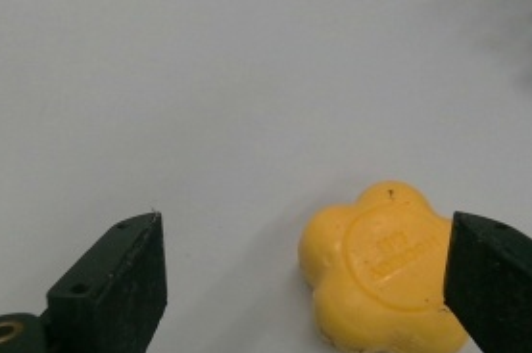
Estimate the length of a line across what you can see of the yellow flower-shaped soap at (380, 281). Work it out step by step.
Real span ≈ 5.7 cm
Endpoints: (367, 188), (390, 352)
Apparent span = √((390 − 367)² + (352 − 188)²) = 166 px
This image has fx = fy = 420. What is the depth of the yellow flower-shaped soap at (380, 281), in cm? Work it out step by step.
Distance = focal length × real span ÷ apparent span = 420 × 5.7 ÷ 166 = 14.4 cm
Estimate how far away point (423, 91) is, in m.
0.22
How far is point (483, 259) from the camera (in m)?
0.08
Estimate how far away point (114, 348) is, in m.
0.07
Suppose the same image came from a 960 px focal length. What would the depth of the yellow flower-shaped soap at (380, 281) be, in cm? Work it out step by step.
Distance = focal length × real span ÷ apparent span = 960 × 5.7 ÷ 166 = 33.0 cm
